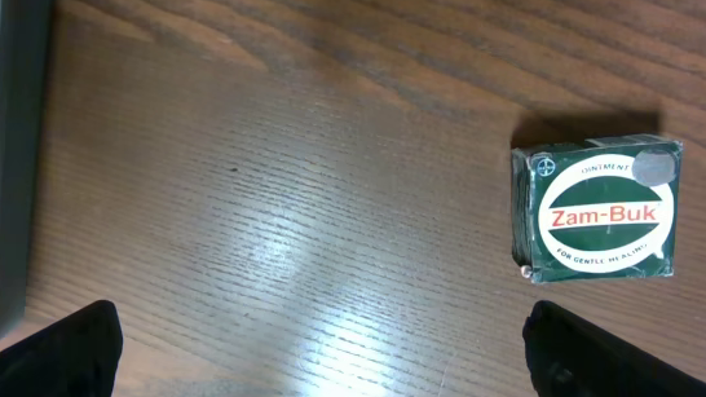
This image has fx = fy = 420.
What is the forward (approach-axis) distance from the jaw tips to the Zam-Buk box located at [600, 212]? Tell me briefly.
Around 89 mm forward.
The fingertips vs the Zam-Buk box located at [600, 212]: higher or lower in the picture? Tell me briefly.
The fingertips are lower in the picture.
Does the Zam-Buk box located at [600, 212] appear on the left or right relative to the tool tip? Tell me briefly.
Right!
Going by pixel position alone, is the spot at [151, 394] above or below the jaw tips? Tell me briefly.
In the picture, the spot at [151, 394] is below the jaw tips.
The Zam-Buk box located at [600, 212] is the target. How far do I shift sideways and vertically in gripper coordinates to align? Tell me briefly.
Shift 126 mm right and 23 mm down.
